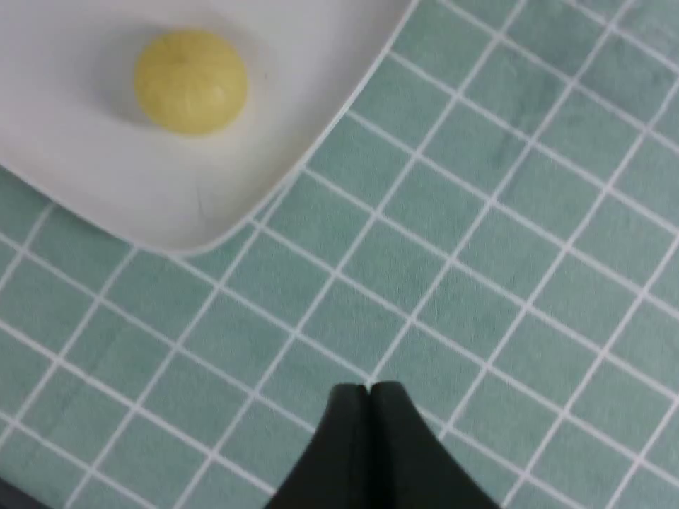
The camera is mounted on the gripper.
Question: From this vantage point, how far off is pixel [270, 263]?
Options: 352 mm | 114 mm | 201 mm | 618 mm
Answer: 352 mm

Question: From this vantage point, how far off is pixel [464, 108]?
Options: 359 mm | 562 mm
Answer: 359 mm

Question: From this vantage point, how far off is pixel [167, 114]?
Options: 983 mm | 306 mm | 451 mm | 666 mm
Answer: 306 mm

